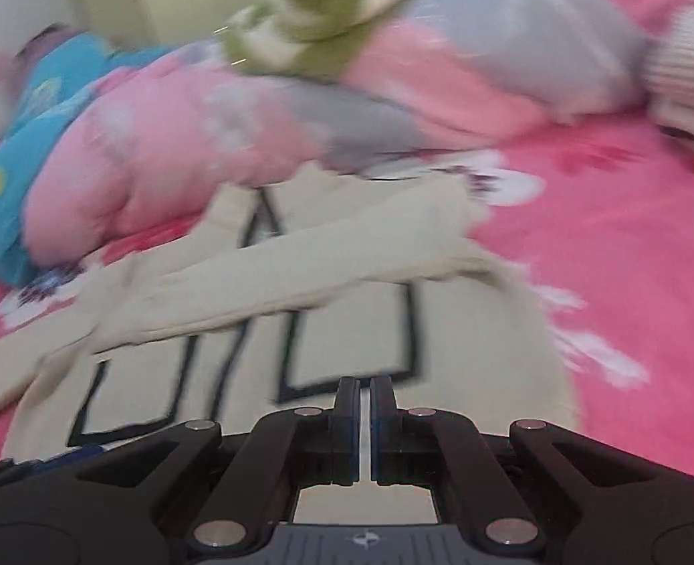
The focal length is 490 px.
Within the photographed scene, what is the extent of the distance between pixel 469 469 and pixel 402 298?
341 mm

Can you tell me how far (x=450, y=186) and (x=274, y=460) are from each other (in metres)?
0.515

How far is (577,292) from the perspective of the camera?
0.369m

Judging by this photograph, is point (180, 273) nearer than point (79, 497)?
No

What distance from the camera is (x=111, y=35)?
80.12 inches

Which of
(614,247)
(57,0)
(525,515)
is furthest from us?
(57,0)

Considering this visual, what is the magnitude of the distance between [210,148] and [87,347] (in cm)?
32.7

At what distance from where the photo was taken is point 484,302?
380 mm

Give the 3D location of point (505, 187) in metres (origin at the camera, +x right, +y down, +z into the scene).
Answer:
(0.189, -0.113, 0.569)

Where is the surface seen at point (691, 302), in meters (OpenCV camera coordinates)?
(0.263, 0.017, 0.317)

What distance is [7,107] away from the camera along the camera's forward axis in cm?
136.9

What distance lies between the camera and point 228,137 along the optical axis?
0.679 metres

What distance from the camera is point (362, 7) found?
1.867 feet

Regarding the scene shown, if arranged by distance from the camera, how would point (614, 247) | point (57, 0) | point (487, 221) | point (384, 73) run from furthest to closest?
point (57, 0) > point (384, 73) > point (487, 221) > point (614, 247)

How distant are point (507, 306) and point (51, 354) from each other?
1.494 feet

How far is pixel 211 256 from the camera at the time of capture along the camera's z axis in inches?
23.99

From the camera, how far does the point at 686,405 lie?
251 mm

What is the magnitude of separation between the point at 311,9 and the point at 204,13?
1.815m

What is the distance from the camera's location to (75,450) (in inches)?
14.21

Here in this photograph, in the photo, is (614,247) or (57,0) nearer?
(614,247)

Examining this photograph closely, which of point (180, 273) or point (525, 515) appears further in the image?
point (180, 273)

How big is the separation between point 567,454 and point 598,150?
623 mm

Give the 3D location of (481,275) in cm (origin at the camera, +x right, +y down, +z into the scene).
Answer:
(11.1, -0.6, 40.6)
